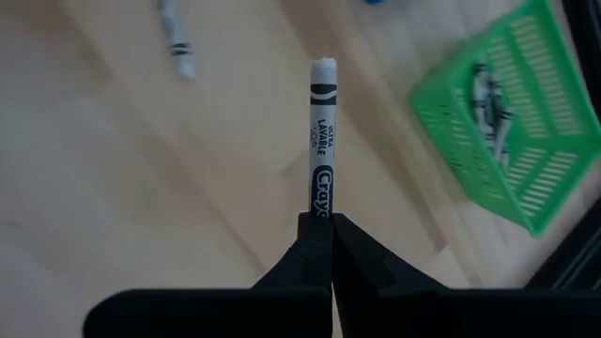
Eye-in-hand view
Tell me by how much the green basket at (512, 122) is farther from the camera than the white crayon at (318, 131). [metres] 0.196 metres
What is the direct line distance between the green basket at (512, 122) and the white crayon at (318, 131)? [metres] 0.281 metres
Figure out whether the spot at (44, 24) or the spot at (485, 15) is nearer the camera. the spot at (44, 24)
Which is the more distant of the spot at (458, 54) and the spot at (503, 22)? the spot at (458, 54)
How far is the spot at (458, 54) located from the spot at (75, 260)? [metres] 0.294 metres
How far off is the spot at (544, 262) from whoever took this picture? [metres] 0.338 metres
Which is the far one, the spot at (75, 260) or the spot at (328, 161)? the spot at (75, 260)
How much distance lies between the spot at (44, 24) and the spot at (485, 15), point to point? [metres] 0.327 metres
